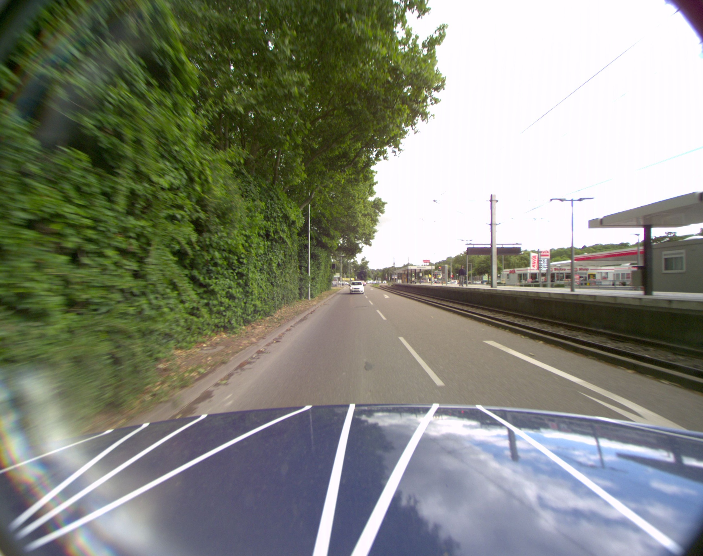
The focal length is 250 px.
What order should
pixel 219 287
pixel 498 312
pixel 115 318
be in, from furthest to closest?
1. pixel 498 312
2. pixel 219 287
3. pixel 115 318

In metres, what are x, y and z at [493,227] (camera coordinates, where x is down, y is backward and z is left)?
(-3.74, -17.39, -9.91)

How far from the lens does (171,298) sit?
3.19 meters

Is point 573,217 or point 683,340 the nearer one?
point 683,340

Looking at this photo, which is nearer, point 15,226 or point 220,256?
point 15,226

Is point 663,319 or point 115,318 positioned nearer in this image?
point 115,318

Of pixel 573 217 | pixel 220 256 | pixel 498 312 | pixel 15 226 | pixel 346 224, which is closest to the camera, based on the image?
pixel 15 226

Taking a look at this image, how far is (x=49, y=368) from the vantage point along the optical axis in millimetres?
2055

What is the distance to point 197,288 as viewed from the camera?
5.32 meters

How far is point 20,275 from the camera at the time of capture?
5.56 feet

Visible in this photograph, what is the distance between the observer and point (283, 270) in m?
10.9

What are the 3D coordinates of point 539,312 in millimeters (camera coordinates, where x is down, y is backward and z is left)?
(1402, -10959, -8283)

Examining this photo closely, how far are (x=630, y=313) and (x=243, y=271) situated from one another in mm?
10574

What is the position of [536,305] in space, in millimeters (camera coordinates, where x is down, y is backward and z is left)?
(1089, -11158, -8321)

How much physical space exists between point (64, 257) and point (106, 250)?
12.8 inches

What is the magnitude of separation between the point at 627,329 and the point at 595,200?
21.6ft

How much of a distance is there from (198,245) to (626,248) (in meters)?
53.0

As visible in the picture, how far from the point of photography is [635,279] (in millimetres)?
8415

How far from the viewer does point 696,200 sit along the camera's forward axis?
592cm

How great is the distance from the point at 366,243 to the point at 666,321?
99.4 feet

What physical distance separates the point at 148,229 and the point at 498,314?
13.0m

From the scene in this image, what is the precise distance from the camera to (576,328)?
8.60m

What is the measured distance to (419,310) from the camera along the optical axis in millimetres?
13020
